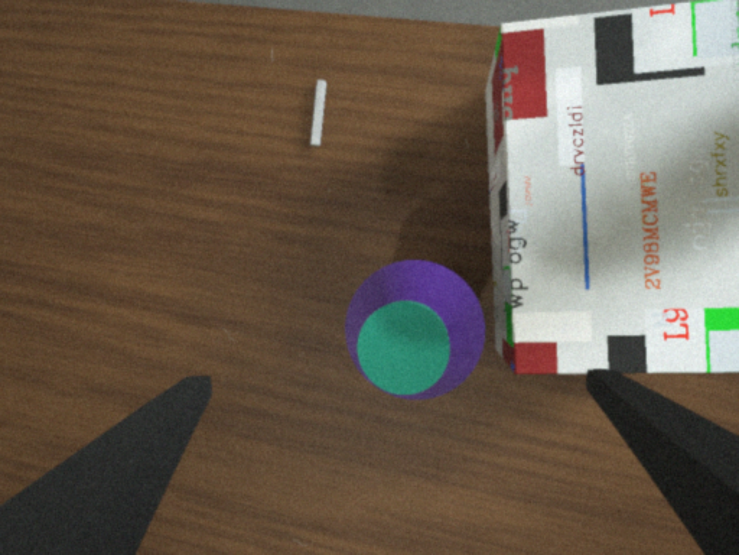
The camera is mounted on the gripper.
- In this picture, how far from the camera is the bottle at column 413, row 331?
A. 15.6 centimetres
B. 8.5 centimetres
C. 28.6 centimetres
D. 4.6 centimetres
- A
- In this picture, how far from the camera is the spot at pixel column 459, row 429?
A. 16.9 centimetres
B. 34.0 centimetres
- B
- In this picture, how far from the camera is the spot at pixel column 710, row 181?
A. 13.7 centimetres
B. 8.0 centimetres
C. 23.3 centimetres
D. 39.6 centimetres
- C
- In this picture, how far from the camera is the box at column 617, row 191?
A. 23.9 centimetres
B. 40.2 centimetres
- A
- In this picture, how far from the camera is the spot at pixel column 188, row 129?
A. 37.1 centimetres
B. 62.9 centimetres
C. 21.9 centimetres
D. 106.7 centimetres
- A
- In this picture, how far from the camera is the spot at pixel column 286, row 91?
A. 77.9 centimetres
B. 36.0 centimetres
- B
